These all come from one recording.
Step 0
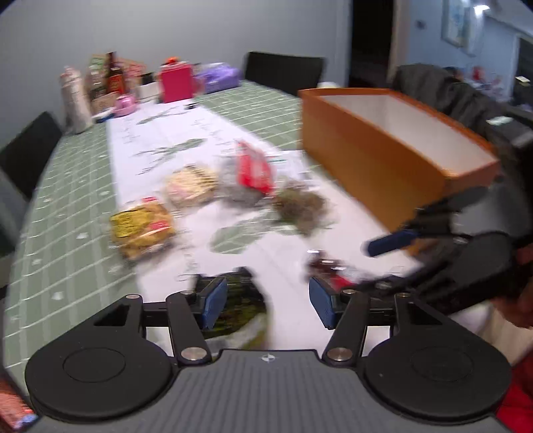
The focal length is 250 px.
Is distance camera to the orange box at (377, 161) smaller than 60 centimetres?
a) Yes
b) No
a)
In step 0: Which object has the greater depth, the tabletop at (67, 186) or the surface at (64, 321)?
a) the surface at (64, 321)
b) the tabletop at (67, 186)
b)
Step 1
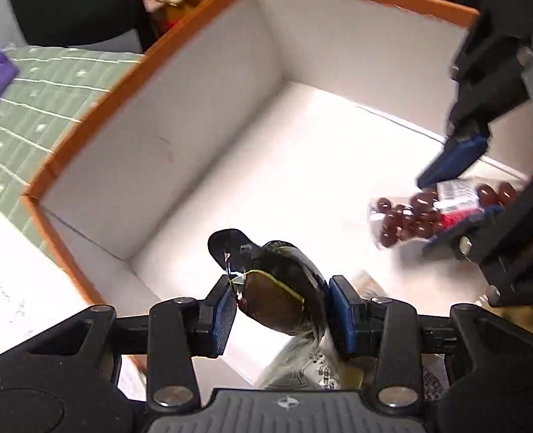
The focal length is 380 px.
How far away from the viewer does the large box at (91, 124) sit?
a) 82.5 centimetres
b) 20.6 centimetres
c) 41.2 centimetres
b)
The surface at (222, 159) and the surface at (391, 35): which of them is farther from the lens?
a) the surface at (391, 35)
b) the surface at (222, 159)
b)
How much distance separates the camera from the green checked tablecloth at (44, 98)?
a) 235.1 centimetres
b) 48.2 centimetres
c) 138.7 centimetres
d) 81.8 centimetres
b)
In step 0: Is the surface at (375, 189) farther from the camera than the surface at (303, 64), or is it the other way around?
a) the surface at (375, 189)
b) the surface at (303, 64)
b)
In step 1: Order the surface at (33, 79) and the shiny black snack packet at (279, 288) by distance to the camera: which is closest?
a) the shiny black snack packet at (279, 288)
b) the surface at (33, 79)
a)
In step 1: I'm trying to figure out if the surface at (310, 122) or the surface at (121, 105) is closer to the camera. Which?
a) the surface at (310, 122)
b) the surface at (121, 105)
b)
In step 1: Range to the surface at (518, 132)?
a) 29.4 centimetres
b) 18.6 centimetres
b)
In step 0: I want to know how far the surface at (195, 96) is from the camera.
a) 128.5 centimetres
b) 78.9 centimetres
b)
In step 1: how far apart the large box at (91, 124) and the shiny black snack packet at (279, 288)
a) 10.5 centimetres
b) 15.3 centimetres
b)
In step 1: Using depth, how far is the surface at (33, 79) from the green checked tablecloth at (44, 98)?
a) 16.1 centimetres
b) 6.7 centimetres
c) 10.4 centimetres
c)
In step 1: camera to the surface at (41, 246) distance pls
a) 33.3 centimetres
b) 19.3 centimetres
a)
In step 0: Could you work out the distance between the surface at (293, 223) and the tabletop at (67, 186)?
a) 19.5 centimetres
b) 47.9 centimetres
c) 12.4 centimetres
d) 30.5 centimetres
b)
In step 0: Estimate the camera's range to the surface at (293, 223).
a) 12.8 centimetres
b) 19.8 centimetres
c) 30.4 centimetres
c)
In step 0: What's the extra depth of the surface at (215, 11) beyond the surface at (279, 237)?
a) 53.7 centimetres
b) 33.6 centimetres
a)
